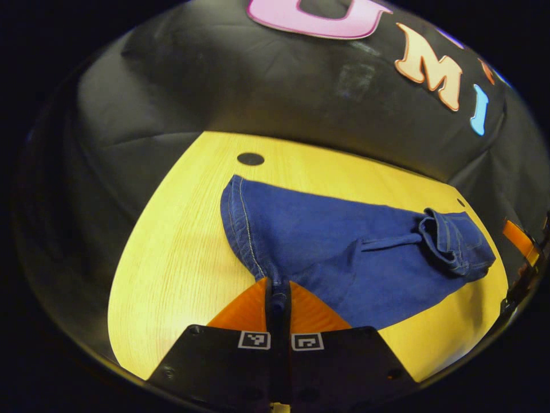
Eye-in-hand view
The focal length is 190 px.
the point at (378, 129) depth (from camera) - 38.2 centimetres.
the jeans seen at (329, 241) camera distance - 20.5 centimetres.
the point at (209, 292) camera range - 14.2 centimetres.
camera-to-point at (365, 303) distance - 14.4 centimetres.
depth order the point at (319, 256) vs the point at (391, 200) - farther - The point at (391, 200).
